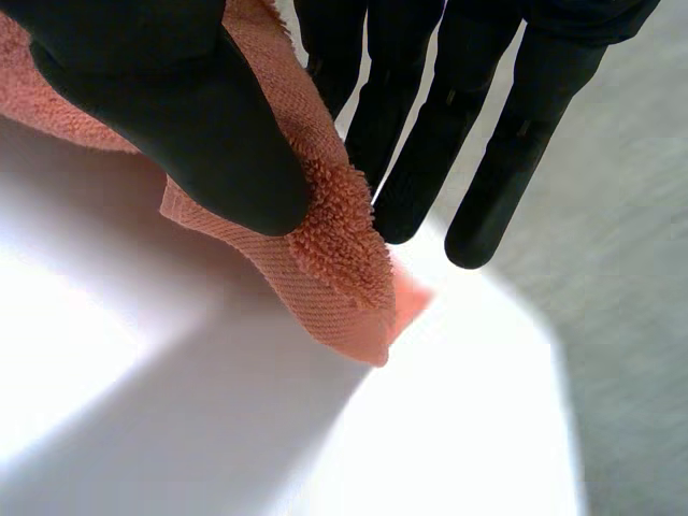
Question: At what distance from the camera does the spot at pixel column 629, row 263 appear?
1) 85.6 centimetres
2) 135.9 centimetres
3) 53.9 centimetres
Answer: 3) 53.9 centimetres

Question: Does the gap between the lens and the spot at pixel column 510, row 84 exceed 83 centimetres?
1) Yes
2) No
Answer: 2) No

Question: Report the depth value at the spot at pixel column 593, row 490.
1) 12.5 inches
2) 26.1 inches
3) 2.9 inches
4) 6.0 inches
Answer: 2) 26.1 inches

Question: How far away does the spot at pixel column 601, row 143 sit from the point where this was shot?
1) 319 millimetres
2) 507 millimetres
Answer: 2) 507 millimetres

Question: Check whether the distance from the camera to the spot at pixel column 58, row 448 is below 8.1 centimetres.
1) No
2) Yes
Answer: 1) No

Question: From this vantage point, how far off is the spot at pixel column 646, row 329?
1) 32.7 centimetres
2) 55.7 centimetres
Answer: 2) 55.7 centimetres

